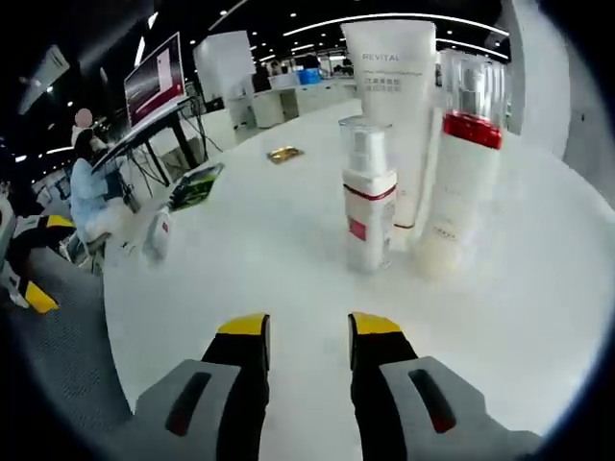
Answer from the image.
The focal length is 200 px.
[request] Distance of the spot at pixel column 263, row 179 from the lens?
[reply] 0.330 m
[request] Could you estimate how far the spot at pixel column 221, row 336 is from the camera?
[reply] 0.080 m
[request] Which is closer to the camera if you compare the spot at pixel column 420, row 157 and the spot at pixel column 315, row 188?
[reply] the spot at pixel column 420, row 157
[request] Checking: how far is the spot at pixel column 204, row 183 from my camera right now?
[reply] 0.367 m
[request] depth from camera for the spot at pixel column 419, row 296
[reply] 0.143 m
